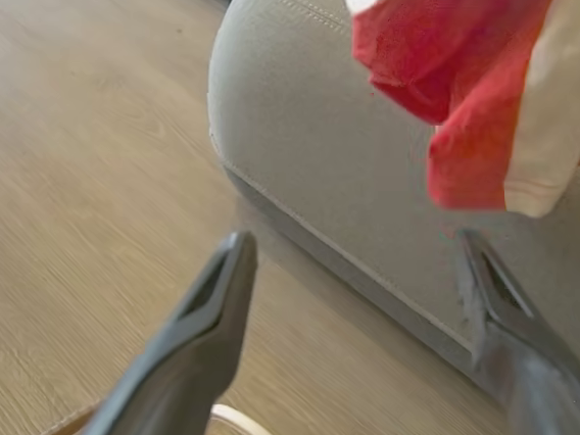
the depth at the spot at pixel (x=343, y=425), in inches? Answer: 21.4in
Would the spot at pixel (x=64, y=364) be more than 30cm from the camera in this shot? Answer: yes
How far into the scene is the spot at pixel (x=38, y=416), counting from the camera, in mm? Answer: 522mm
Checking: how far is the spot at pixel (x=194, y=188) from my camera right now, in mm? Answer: 747mm
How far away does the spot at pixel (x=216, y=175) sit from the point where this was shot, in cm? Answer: 77.0cm
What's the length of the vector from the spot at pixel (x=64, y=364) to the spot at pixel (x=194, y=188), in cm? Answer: 28.3cm
